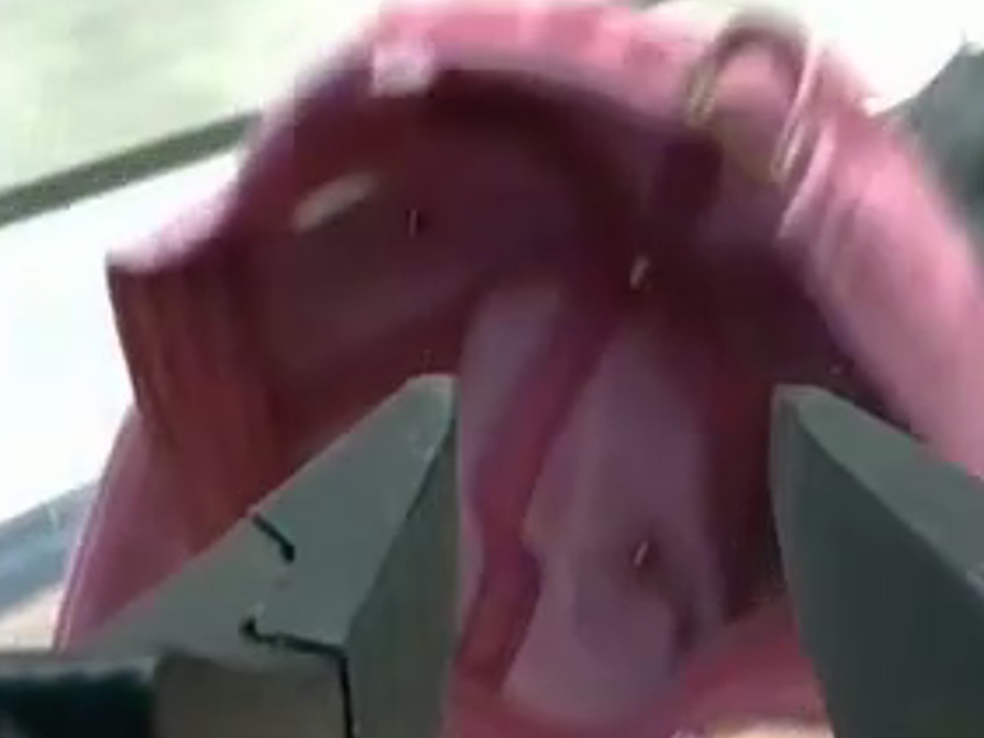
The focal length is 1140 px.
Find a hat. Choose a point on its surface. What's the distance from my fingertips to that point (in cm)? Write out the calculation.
Where the fingertips would meet: at (633, 433), depth ~ 11.0 cm
Hat: at (555, 260), depth ~ 26.4 cm
Ahead = object depth - fingertip depth = 26.4 - 11.0 = 15.4 cm
Right of the fingertips ~ -0.4 cm
Down from the fingertips ~ -1.3 cm
Distance = sqrt(ahead**2 + right**2 + down**2) = sqrt(15.4**2 + (-0.4)**2 + (-1.3)**2) = 15.5 cm
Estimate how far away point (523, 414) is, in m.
0.260
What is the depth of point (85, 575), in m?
0.274
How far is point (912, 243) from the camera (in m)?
0.167
